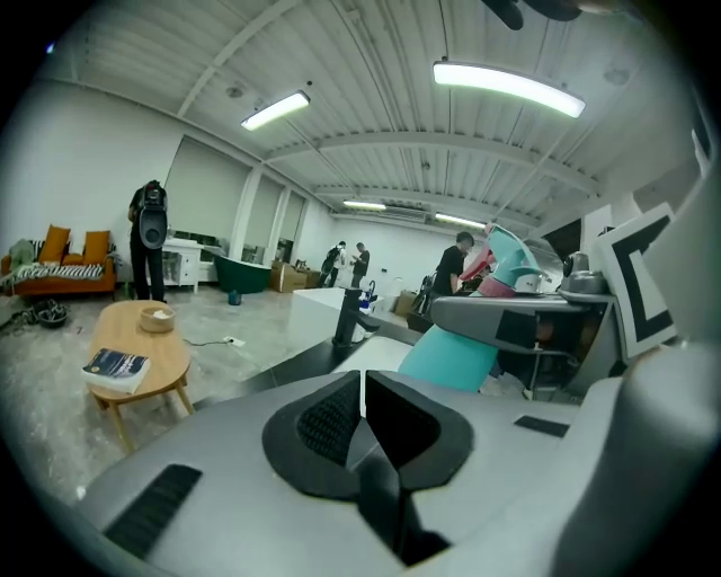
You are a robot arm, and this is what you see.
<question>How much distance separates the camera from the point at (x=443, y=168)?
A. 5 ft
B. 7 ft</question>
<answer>B</answer>
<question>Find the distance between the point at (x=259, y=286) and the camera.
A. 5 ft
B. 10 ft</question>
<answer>B</answer>
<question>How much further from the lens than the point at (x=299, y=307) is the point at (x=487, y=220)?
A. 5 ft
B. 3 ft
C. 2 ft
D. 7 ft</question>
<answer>A</answer>
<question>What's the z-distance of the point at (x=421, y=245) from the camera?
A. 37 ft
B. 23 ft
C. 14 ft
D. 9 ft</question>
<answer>C</answer>
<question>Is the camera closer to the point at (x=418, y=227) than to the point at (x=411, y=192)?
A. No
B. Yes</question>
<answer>A</answer>
